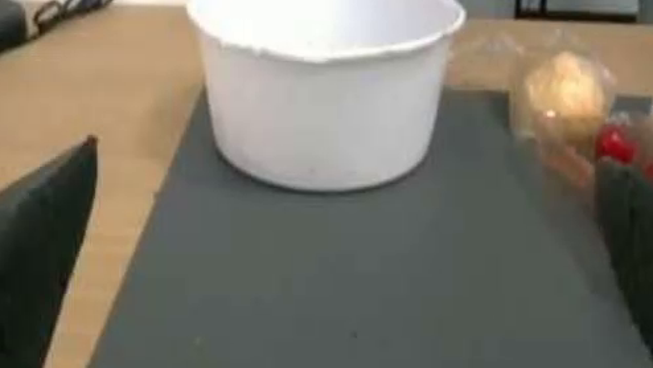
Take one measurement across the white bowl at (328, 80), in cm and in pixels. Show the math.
True size ≈ 18.1 cm
Opposite edges: (206, 80), (442, 80)
Apparent size = 442 - 206 = 236 px
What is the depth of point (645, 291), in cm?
11.0
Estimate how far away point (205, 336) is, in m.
0.374
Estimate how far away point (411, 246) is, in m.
0.444
